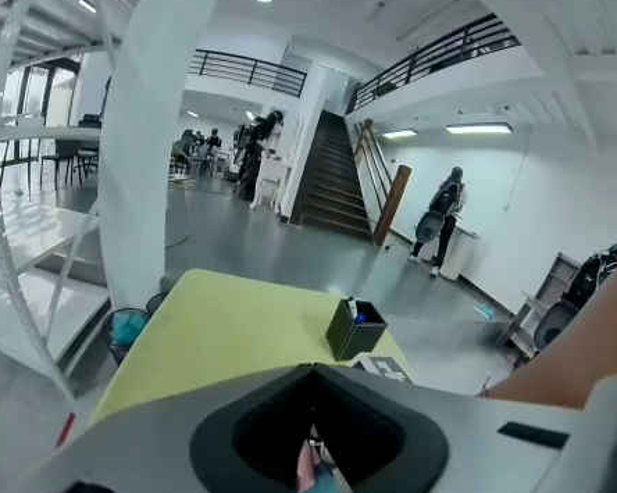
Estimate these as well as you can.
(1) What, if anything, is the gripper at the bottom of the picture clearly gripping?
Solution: Nothing that can be clearly seen
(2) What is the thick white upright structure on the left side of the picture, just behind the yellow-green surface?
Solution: A pillar
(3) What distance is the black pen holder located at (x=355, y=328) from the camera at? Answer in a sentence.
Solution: The black pen holder located at (x=355, y=328) sits 1.3 feet from the camera.
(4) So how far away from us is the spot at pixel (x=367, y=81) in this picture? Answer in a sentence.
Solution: Measured from the camera, the spot at pixel (x=367, y=81) is 15.8 feet away.
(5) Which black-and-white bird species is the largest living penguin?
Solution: The emperor penguin
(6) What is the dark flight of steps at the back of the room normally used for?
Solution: It is used for walking up and down between floors.
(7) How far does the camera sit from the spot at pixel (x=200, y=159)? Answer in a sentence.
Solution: The distance between the camera and the spot at pixel (x=200, y=159) comes out to 14.6 feet.
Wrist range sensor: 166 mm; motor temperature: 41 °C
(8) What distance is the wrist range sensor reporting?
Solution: 166 mm
